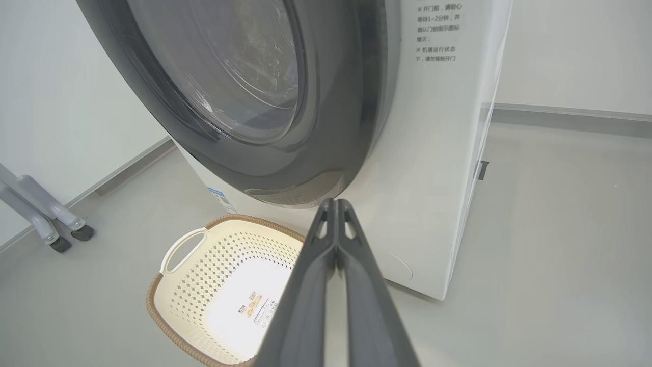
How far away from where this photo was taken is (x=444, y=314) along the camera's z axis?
0.419 m

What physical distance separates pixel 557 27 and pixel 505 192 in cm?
42.0

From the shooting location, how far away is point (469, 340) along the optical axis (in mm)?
382

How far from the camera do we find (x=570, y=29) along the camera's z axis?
54.8cm

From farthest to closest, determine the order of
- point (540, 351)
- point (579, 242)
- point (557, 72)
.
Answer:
point (557, 72)
point (579, 242)
point (540, 351)

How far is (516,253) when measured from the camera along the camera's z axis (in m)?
0.455

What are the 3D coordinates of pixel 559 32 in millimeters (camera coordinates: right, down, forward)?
(564, -405, 575)

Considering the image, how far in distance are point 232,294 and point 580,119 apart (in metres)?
0.970

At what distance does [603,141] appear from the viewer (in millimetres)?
570

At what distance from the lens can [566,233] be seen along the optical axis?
451mm

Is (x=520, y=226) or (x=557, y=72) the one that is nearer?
(x=520, y=226)

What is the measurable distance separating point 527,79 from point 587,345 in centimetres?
65.8

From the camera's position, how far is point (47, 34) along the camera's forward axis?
0.751m

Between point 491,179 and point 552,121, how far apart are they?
284 mm

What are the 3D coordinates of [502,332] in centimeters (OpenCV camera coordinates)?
(27.3, 20.1, 37.6)

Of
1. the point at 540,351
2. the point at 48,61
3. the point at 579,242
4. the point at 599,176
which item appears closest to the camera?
the point at 540,351

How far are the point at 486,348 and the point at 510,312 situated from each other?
7.3 cm

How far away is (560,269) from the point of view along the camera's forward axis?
0.411m

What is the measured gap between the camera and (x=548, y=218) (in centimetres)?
48.3

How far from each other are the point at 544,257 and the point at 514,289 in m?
0.088

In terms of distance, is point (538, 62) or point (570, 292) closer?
point (570, 292)

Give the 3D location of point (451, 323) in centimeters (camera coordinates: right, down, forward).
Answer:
(20.7, 20.1, 40.6)
